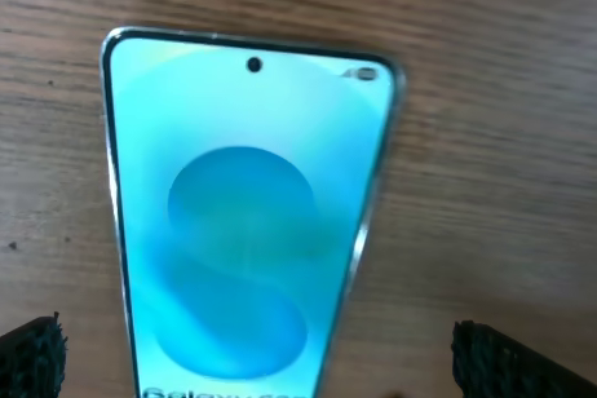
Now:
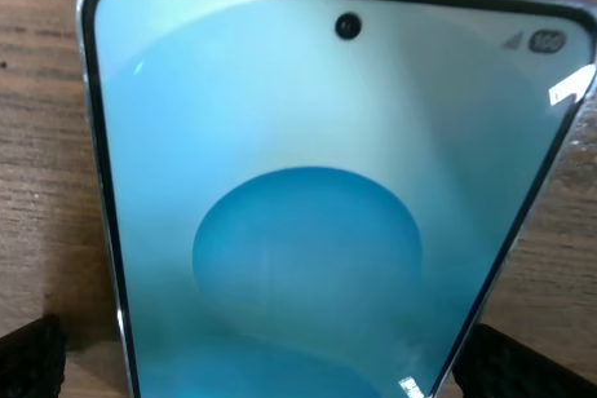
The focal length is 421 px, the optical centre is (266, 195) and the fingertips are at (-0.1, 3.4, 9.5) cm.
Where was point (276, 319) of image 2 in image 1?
[225, 250]
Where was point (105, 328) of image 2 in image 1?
[108, 264]
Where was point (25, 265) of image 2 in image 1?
[53, 217]
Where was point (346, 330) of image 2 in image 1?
[272, 258]
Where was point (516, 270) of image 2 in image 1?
[389, 221]
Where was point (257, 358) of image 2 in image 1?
[213, 280]
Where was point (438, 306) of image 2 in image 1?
[332, 241]
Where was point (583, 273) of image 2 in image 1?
[434, 224]
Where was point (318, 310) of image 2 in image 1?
[252, 244]
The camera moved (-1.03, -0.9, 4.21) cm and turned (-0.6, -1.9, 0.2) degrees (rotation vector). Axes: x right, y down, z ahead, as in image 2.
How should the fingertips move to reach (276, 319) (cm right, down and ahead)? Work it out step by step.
In image 1: (225, 250)
Lens distortion: small
With the camera's turn undone = (225, 250) rotated by (0.6, 1.9, -0.2) degrees = (239, 245)
Parallax in y = 245 - 319 = -74 px
Pixels from centre = 245 - 195 = 50 px
Depth = (focal length * move down - pixels from centre * move ahead) / parallax = (421 * (-0.9) - 50 * 4.21) / (-74) = (-378.9 - 210.5) / (-74) = -589.4 / (-74) = 8.0 cm
Right of the camera = (x - centre x) * depth / focal length = (276 - 266) * 8.0 / 421 = 0.2 cm
Down from the camera = (y - centre y) * depth / focal length = (319 - 195) * 8.0 / 421 = 2.4 cm
From the fingertips = (right, down, depth) - fingertips = (0.2, 2.4, 8.0) - (-0.1, 3.4, 9.5) = (0.3, -1.0, -1.5) cm
Would the fingertips close on that exact spot? maybe
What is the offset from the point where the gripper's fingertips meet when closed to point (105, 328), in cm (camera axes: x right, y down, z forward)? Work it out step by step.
In image 1: (108, 264)
Lens distortion: small
With the camera's turn undone = (108, 264) rotated by (0.6, 1.9, -0.2) degrees = (124, 259)
Parallax in y = 259 - 328 = -69 px
Pixels from centre = 259 - 195 = 64 px
Depth = (focal length * move down - pixels from centre * move ahead) / parallax = (421 * (-0.9) - 64 * 4.21) / (-69) = (-378.9 - 269.44) / (-69) = -648.34 / (-69) = 9.4 cm
Right of the camera = (x - centre x) * depth / focal length = (105 - 266) * 9.4 / 421 = -3.6 cm
Down from the camera = (y - centre y) * depth / focal length = (328 - 195) * 9.4 / 421 = 3.0 cm
From the fingertips = (right, down, depth) - fingertips = (-3.6, 3.0, 9.4) - (-0.1, 3.4, 9.5) = (-3.5, -0.4, -0.1) cm
Would the fingertips close on that exact spot? maybe
